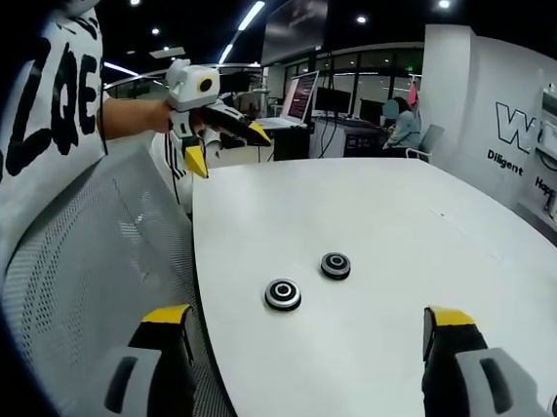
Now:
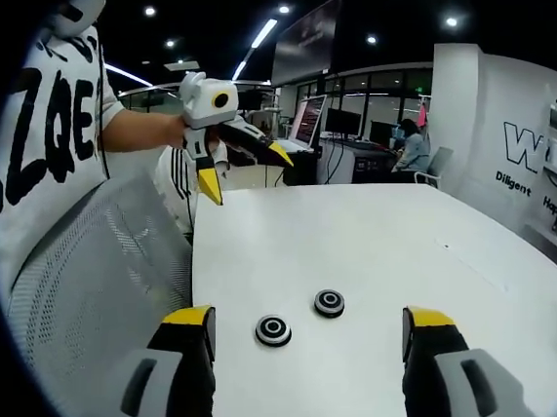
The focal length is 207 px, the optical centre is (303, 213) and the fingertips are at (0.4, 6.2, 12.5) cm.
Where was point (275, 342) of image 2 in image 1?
[285, 306]
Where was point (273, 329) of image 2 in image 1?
[283, 293]
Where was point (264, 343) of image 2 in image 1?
[274, 307]
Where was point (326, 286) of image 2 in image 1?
[331, 250]
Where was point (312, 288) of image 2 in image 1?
[317, 252]
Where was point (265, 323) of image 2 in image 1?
[275, 287]
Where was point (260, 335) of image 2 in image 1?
[270, 299]
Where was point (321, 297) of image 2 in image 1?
[327, 259]
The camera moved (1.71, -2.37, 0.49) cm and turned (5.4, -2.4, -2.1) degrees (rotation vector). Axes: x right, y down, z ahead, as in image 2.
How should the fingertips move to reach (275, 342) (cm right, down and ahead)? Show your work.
Same point in image 1: (285, 306)
Lens distortion: too large to triangulate
Estimated depth ~ 20.5 cm
Right of the camera ~ -3.3 cm
Down from the camera ~ 15.1 cm
Offset = (right, down, depth) - fingertips = (-3.3, 15.1, 20.5) - (0.4, 6.2, 12.5) = (-3.7, 8.9, 8.0) cm
Between the fingers? no
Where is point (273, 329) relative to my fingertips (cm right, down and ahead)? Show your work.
Same point in image 1: (283, 293)
Lens distortion: too large to triangulate
Estimated depth ~ 21.6 cm
Right of the camera ~ -3.6 cm
Down from the camera ~ 13.9 cm
Offset = (right, down, depth) - fingertips = (-3.6, 13.9, 21.6) - (0.4, 6.2, 12.5) = (-4.0, 7.7, 9.1) cm
Between the fingers? no
